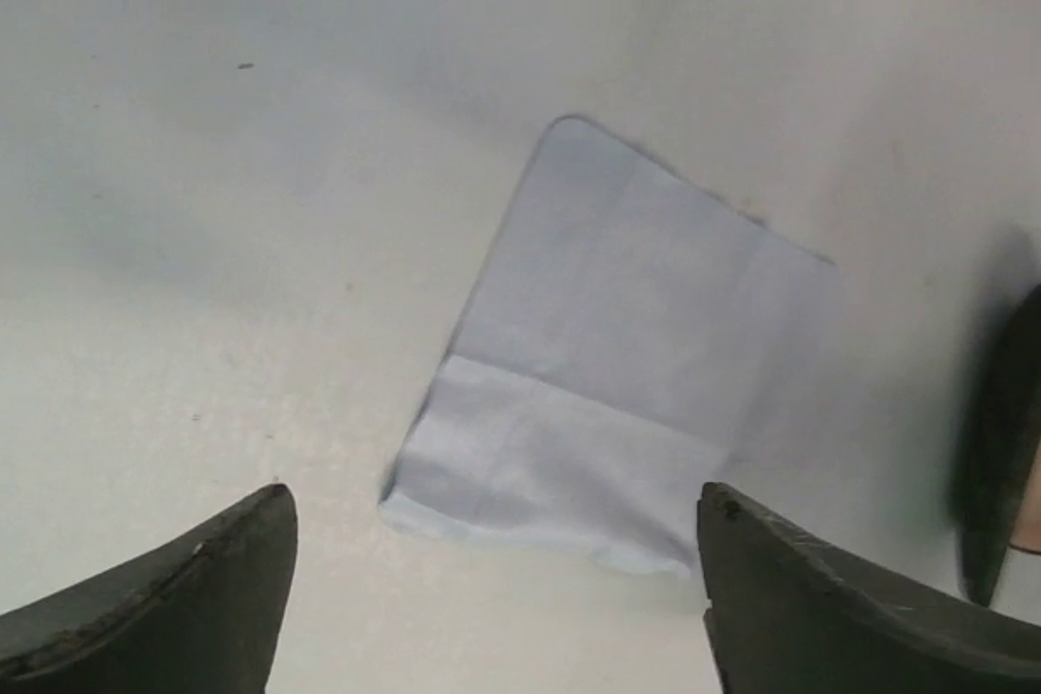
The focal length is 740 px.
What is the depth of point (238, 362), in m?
0.19
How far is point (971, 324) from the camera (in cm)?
31.1
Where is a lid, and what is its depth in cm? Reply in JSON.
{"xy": [1012, 395], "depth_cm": 29.7}
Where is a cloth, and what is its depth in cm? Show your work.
Position in the image: (628, 371)
Endpoints: (557, 546), (714, 198)
Span in the image = √((714 - 557)² + (546 - 198)²) = 382 px
Actual span ≈ 12.8 cm
Depth = focal length · actual span / span in the image = 740 · 12.8 / 382 = 24.8 cm
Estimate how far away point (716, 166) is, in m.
0.22
